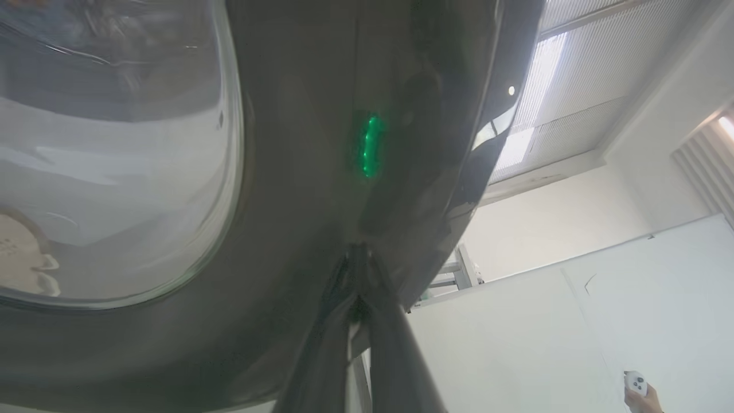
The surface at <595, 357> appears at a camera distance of 41 inches.
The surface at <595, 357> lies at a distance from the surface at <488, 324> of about 16 inches.
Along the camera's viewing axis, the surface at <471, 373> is 45 inches out.
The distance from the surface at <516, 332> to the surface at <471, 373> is 10 inches.
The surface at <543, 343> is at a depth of 43 inches.
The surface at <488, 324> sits 47 inches from the camera.
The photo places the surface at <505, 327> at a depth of 46 inches.
